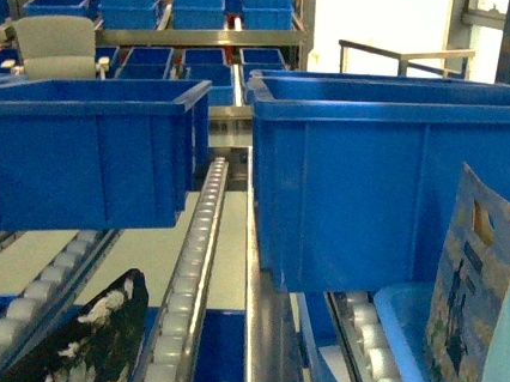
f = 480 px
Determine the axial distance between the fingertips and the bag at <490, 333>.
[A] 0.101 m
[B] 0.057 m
[A] 0.101 m
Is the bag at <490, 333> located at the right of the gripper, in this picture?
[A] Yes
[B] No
[A] Yes
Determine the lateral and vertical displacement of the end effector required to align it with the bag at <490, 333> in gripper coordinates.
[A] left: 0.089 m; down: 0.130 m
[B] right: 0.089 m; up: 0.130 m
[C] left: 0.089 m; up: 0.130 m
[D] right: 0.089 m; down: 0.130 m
[D] right: 0.089 m; down: 0.130 m
